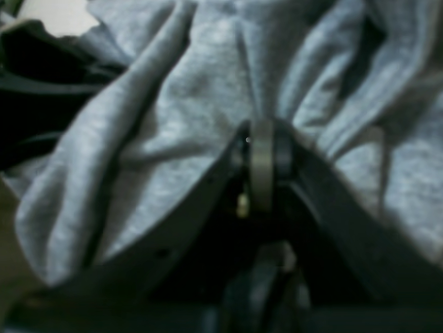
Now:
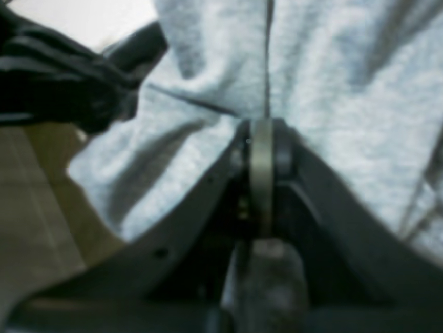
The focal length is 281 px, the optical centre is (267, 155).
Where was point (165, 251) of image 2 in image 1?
on the gripper
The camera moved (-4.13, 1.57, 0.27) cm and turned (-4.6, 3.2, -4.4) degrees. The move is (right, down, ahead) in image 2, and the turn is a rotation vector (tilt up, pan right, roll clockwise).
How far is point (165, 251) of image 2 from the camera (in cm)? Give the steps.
Match in image 1: it moves with the camera, so can't triangulate
Estimated depth ~ 5.8 cm
